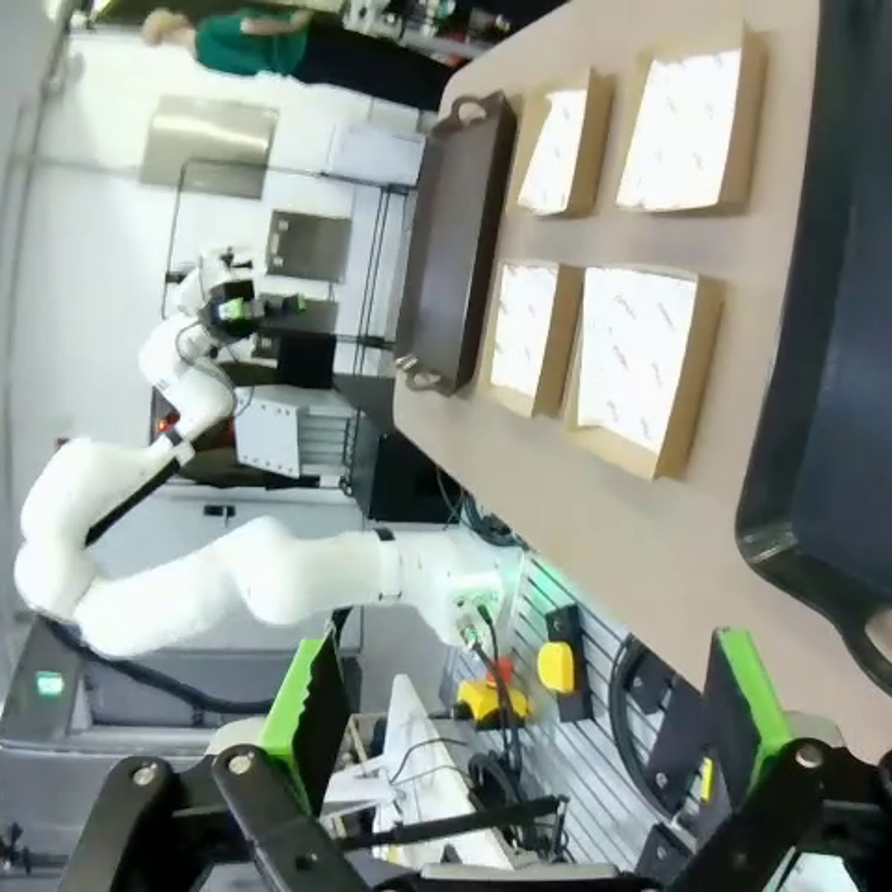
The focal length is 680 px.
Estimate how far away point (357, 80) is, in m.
2.387
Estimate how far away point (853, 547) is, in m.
0.329
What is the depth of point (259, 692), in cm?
439.6
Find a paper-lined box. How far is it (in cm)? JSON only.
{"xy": [537, 296], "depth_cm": 64.0}
